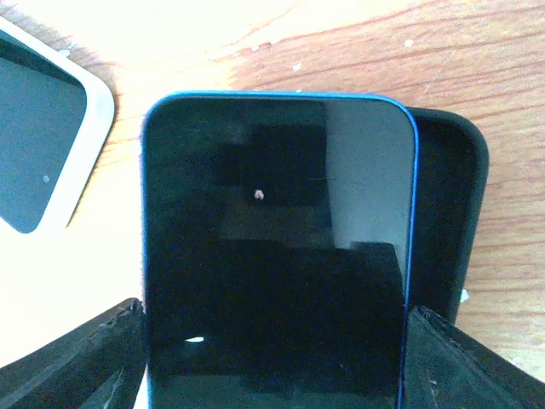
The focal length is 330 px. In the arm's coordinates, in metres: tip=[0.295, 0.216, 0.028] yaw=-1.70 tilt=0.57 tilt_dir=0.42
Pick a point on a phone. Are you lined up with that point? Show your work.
Phone: pixel (55, 106)
Spot straight below the gripper: (277, 316)
Offset right in the image ≈ -0.093 m
Offset up in the image ≈ 0.072 m
Image right, in the arm's axes = (cos(yaw), sin(yaw)) = (cos(-1.70), sin(-1.70)) = (-0.129, -0.992)
Image up, in the arm's axes = (-sin(yaw), cos(yaw)) = (0.992, -0.129)
Move = offset right * image right + offset up * image up = -0.093 * (-0.129, -0.992) + 0.072 * (0.992, -0.129) = (0.083, 0.083) m
Goal = tip + move = (0.295, 0.216) + (0.083, 0.083) = (0.378, 0.299) m
Distance to move = sqrt(0.083^2 + 0.083^2) = 0.117 m
Lined up (within 0.02 m)? 0.117 >= 0.02, so no
